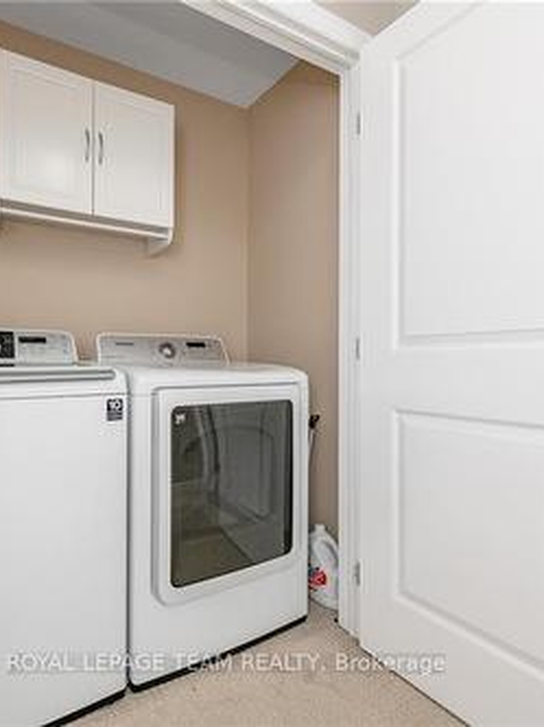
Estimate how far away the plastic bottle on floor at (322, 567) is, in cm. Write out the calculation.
Edges: (323, 524), (323, 607)
Actual size ≈ 32.3 cm
Apparent size = 607 - 524 = 83 px
Focal length ≈ 470 px
Depth = focal length * actual size / apparent size = 470 * 32.3 / 83 = 182.9 cm
